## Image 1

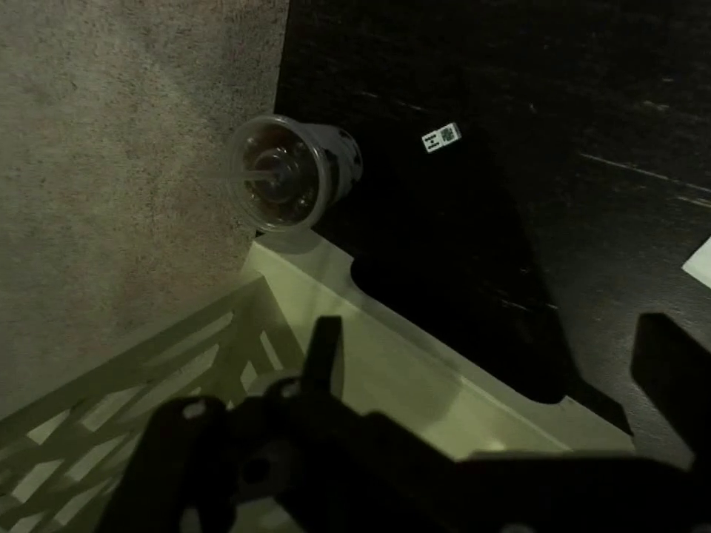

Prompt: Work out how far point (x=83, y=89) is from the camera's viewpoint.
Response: 125 cm

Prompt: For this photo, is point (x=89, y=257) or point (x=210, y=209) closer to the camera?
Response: Point (x=210, y=209)

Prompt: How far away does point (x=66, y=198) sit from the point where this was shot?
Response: 137 cm

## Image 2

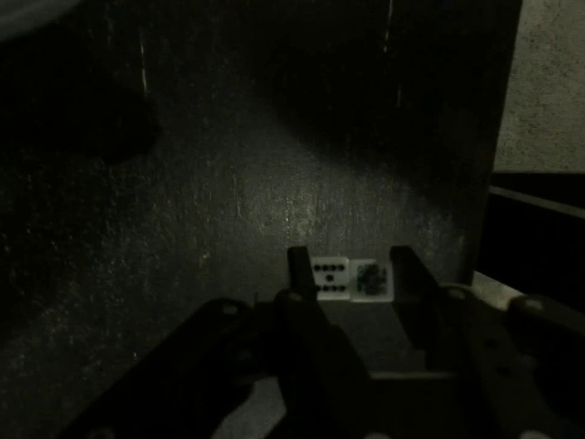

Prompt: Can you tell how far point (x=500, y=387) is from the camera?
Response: 8 cm

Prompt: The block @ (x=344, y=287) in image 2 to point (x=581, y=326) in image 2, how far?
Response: 7 cm

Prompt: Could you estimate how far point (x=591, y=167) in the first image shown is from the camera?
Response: 47 cm

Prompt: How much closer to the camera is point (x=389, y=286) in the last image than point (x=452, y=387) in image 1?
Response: 33 cm

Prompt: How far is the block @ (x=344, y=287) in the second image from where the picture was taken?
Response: 16 cm

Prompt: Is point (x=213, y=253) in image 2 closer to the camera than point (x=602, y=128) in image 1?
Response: Yes

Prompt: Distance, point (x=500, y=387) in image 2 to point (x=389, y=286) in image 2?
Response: 8 cm

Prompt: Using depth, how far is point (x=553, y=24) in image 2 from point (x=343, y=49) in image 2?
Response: 94 cm

